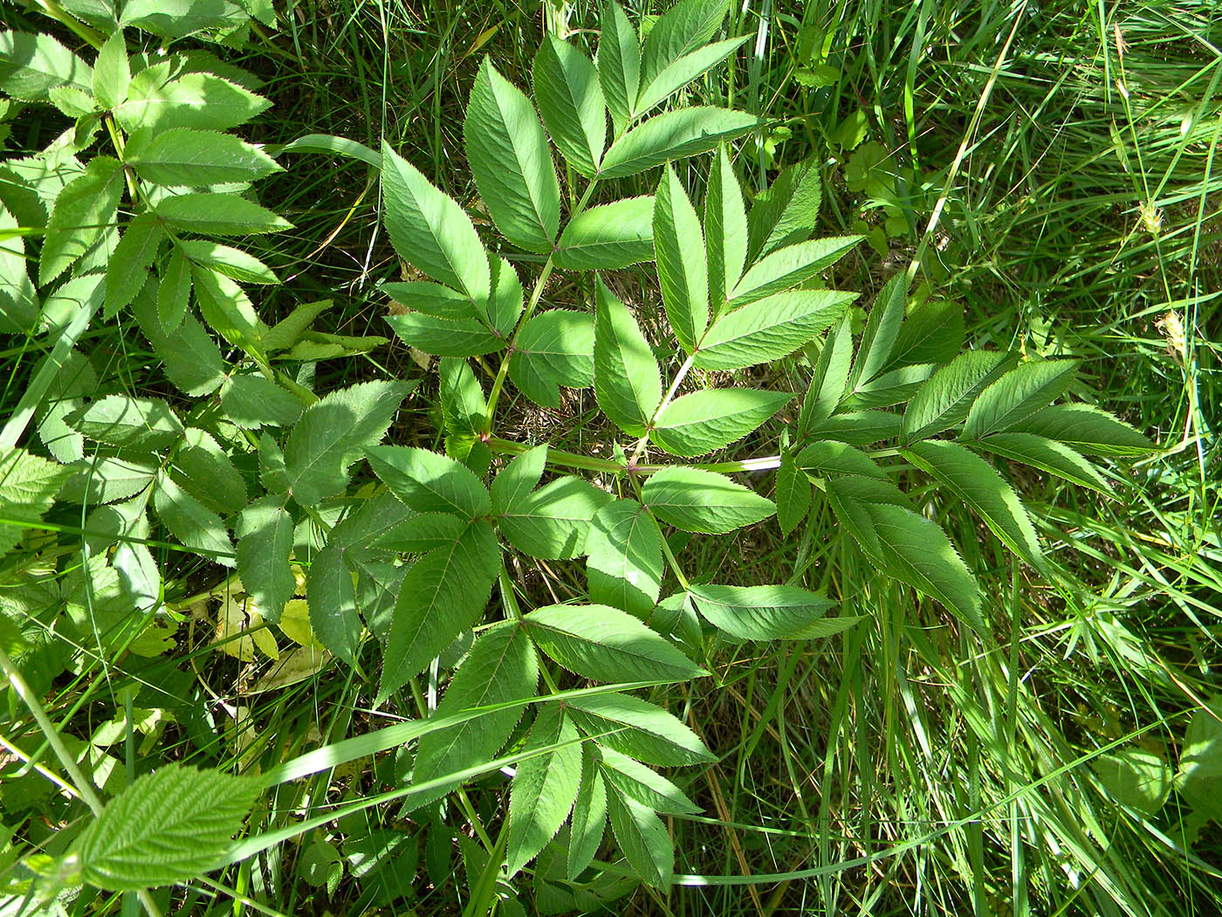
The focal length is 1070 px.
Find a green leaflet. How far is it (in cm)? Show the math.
Position in the image: (512, 162)
Opposite edges: (485, 58), (539, 251)
Size in pixels = √((539 − 485)² + (251 − 58)²) = 200 px
True size ≈ 7.5 cm
Depth = focal length × true size ÷ size in pixels = 1070 × 7.5 ÷ 200 = 40.1 cm
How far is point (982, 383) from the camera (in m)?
0.39
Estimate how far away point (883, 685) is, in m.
0.54
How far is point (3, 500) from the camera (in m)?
0.40
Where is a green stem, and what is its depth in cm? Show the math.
Position in the image: (527, 318)
Opposite edges: (483, 436), (593, 179)
Size in pixels = √((593 − 483)² + (436 − 179)²) = 280 px
True size ≈ 10.5 cm
Depth = focal length × true size ÷ size in pixels = 1070 × 10.5 ÷ 280 = 40.1 cm
